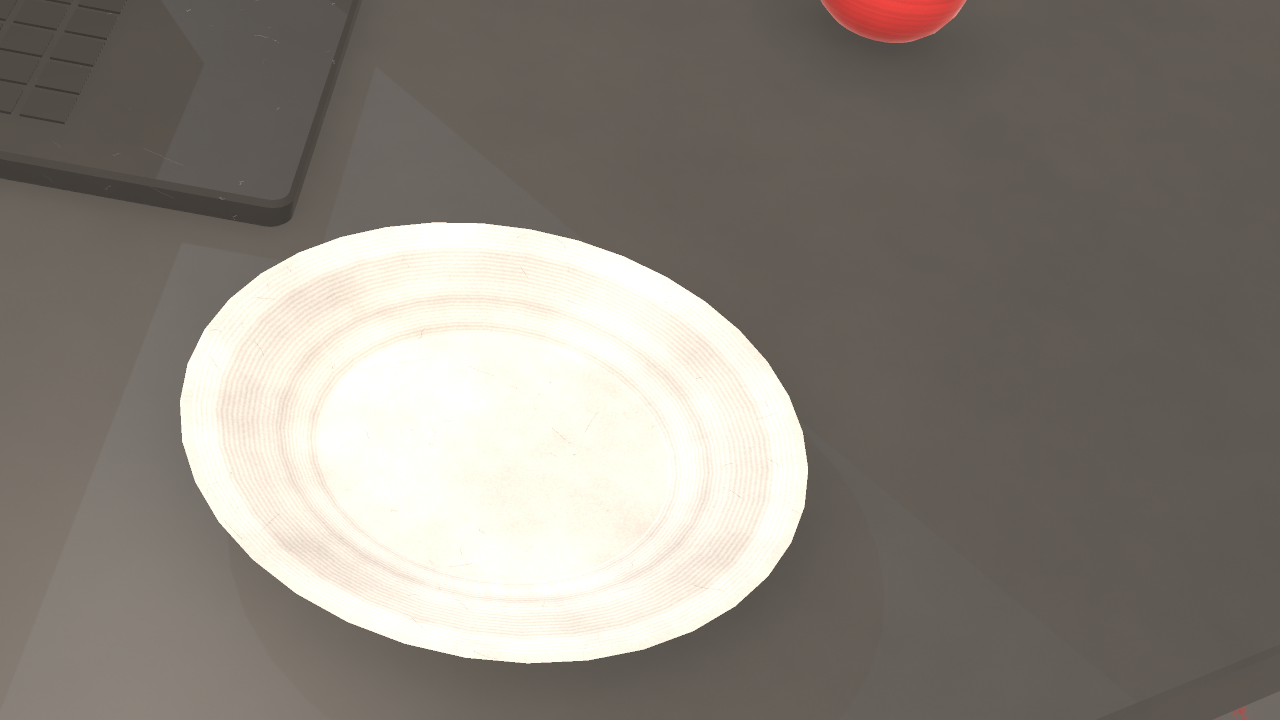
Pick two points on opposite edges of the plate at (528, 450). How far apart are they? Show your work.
True size ≈ 19.5 cm
Opposite edges: (186, 371), (801, 513)
Size in the image = √((801 − 186)² + (513 − 371)²) = 631 px
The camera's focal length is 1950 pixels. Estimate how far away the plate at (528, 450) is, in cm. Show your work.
Depth = focal length × true size / size in the image = 1950 × 19.5 / 631 = 60.3 cm
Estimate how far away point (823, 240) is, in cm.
74.5
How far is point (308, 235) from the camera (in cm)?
68.9
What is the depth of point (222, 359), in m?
0.610
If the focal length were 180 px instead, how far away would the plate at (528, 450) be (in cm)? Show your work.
Depth = focal length × true size / size in the image = 180 × 19.5 / 631 = 5.6 cm
